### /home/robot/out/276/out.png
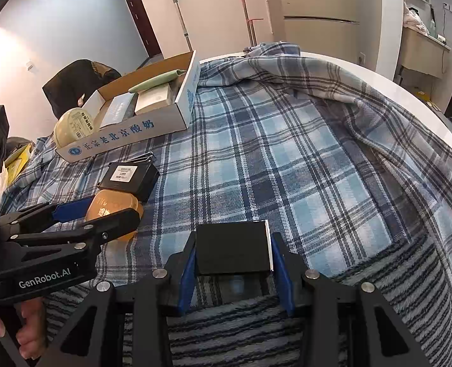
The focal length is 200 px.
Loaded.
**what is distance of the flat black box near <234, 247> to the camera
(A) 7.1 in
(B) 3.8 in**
B

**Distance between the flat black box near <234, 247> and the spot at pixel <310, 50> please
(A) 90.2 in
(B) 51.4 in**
B

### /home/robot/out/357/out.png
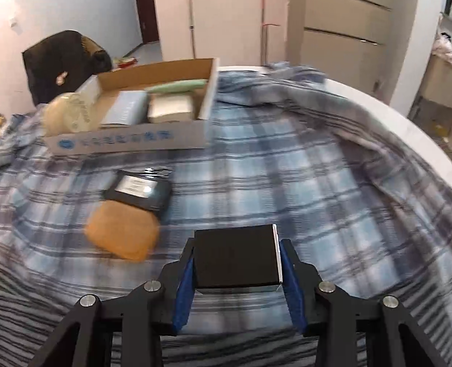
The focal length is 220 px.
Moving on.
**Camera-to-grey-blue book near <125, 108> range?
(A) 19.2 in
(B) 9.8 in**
B

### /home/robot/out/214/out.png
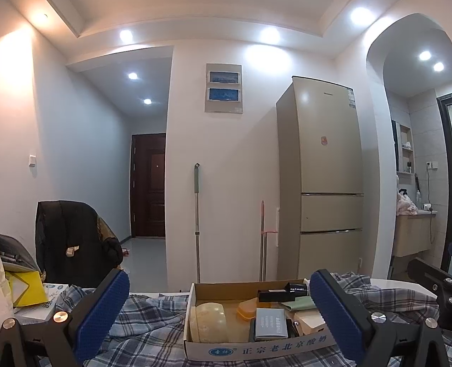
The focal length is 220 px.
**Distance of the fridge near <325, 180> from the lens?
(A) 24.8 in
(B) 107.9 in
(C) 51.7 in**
C

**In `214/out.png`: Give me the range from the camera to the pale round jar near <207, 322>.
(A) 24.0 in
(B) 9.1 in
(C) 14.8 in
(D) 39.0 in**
B

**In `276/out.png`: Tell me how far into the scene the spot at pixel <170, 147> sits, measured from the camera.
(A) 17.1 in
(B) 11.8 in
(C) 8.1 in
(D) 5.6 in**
C

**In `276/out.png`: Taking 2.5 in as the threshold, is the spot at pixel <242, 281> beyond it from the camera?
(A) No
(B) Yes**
B

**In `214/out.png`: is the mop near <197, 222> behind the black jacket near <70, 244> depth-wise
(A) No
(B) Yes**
B

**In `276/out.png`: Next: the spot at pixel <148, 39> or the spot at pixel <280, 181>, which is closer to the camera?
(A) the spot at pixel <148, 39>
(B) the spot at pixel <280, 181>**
B

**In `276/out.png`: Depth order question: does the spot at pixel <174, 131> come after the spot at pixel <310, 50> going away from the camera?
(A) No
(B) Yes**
A

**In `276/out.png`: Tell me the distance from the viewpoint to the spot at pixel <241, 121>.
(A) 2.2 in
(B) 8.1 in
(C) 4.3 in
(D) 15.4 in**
B

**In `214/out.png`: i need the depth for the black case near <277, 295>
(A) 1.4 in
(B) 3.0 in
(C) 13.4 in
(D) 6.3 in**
C

